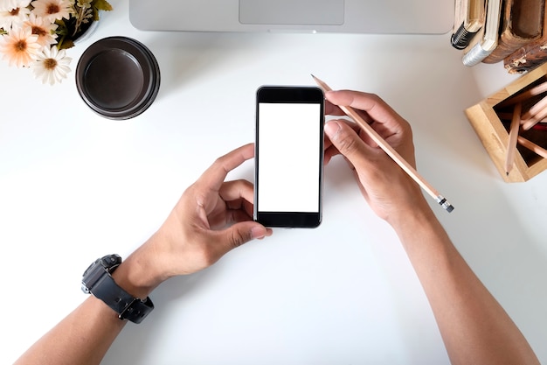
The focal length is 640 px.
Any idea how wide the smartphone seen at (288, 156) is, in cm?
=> 6.5 cm
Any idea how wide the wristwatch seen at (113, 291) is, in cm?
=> 4.9 cm
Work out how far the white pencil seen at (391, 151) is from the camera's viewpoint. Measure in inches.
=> 24.7 in
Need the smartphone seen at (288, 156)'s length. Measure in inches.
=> 5.4 in
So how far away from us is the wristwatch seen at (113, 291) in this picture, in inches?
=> 26.3 in
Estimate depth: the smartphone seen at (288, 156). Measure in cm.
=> 63.5 cm
